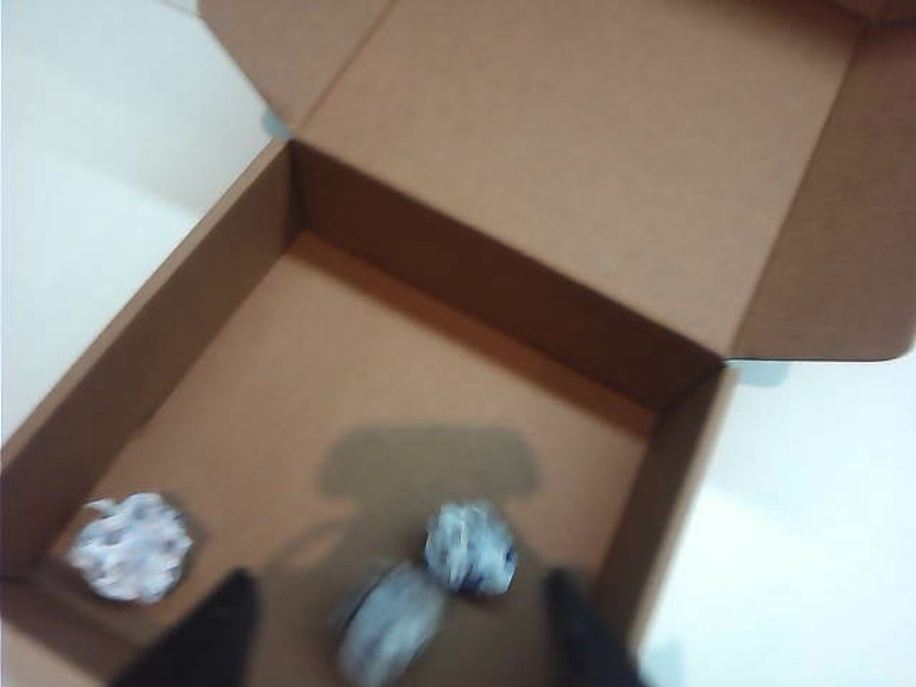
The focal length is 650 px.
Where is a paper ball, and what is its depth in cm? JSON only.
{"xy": [129, 554], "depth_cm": 22.3}
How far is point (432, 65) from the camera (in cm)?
28.2
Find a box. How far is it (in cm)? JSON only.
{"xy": [567, 206], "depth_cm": 26.4}
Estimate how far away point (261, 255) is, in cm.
29.0
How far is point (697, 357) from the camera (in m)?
0.253
